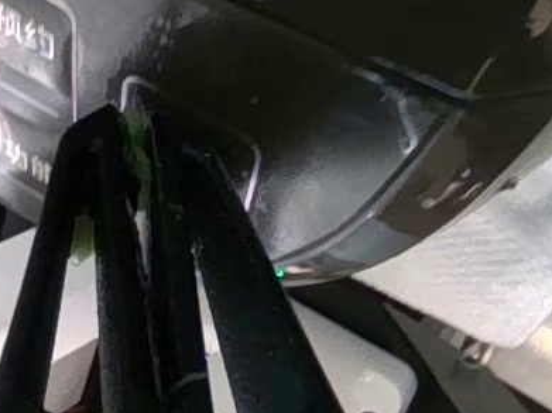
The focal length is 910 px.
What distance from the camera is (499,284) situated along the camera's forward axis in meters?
0.363

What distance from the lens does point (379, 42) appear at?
3.92 inches

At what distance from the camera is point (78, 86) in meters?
0.128

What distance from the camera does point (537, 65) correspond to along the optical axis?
0.319ft

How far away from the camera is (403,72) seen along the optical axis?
0.333 feet

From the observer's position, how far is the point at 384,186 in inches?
4.44

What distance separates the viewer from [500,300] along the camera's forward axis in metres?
0.368

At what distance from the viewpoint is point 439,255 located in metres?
0.370

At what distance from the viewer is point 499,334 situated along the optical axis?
1.250 ft
